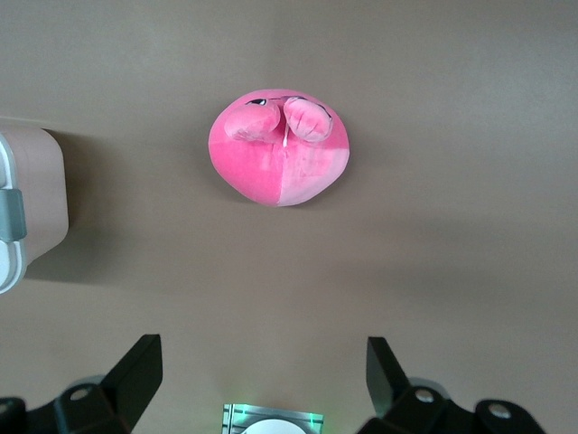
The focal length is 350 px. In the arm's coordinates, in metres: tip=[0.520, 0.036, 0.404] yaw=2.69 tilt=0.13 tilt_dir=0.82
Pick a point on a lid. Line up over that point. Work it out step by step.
Lid: at (13, 223)
Spot straight below the gripper: (289, 206)
Gap right in the image ≈ -0.331 m
Gap up in the image ≈ -0.004 m
Image right, in the arm's axes = (cos(yaw), sin(yaw)) = (cos(2.69), sin(2.69)) = (-0.900, 0.436)
Image up, in the arm's axes = (-sin(yaw), cos(yaw)) = (-0.436, -0.900)
Move = gap right · image right + gap up · image up = -0.331 · (-0.900, 0.436) + (-0.004) · (-0.436, -0.900) = (0.300, -0.141) m
New position = tip + move = (0.520, 0.036) + (0.300, -0.141) = (0.820, -0.105) m
Distance to move = √(0.300² + (-0.141)²) = 0.331 m
Lined up before moving (within 0.02 m)? 0.331 ≥ 0.02, so no
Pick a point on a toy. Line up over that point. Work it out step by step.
Toy: at (280, 145)
Spot straight below the gripper: (289, 206)
Gap right in the image ≈ -0.007 m
Gap up in the image ≈ 0.083 m
Image right, in the arm's axes = (cos(yaw), sin(yaw)) = (cos(2.69), sin(2.69)) = (-0.900, 0.436)
Image up, in the arm's axes = (-sin(yaw), cos(yaw)) = (-0.436, -0.900)
Move = gap right · image right + gap up · image up = -0.007 · (-0.900, 0.436) + 0.083 · (-0.436, -0.900) = (-0.030, -0.078) m
New position = tip + move = (0.520, 0.036) + (-0.030, -0.078) = (0.490, -0.042) m
Distance to move = √((-0.030)² + (-0.078)²) = 0.084 m
Lined up before moving (within 0.02 m)? 0.084 ≥ 0.02, so no
